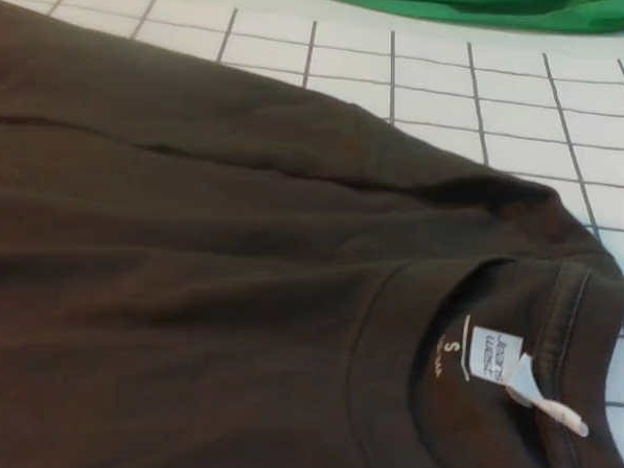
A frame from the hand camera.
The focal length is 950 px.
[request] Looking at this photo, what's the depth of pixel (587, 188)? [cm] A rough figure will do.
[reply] 44cm
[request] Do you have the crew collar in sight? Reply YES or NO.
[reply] YES
